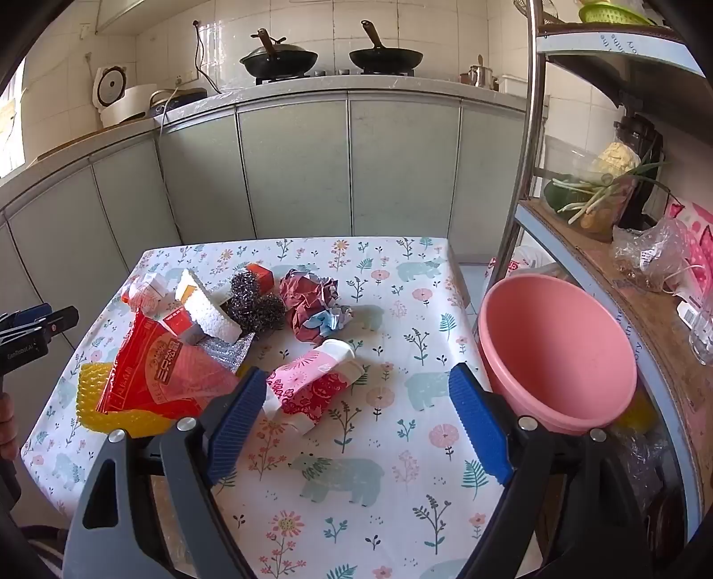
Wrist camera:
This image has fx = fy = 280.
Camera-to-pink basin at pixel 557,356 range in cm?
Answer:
approximately 33.2 cm
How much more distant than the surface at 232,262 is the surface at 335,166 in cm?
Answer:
approximately 52.3 cm
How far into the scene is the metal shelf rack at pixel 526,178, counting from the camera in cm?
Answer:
approximately 46.6 cm
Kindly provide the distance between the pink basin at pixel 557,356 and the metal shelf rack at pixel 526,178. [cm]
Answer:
approximately 37.1 cm
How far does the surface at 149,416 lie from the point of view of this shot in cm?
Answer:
approximately 9.9 cm
